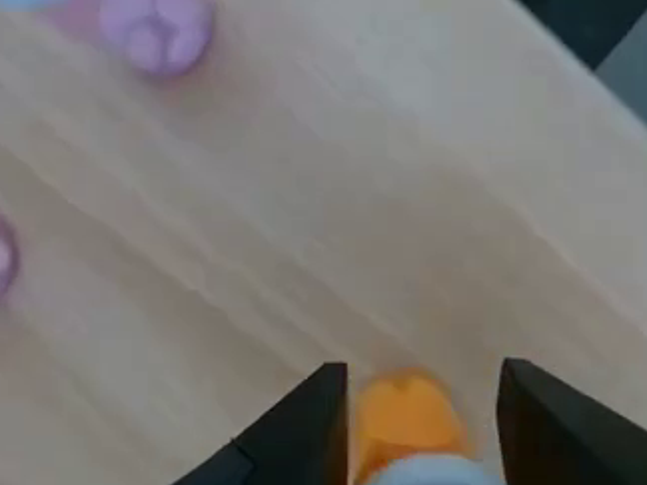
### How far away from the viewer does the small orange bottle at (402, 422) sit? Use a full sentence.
The camera is separated from the small orange bottle at (402, 422) by 122 millimetres.

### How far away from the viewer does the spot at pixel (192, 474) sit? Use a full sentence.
The camera is separated from the spot at pixel (192, 474) by 67 millimetres.

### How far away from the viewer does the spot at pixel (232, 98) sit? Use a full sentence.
The camera is separated from the spot at pixel (232, 98) by 139 millimetres.

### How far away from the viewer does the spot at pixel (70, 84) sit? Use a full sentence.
The camera is separated from the spot at pixel (70, 84) by 141 millimetres.

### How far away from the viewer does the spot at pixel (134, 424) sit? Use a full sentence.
The camera is separated from the spot at pixel (134, 424) by 146 millimetres.

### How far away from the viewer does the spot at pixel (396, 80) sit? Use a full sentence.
The camera is separated from the spot at pixel (396, 80) by 136 millimetres.

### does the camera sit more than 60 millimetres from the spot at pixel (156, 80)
Yes

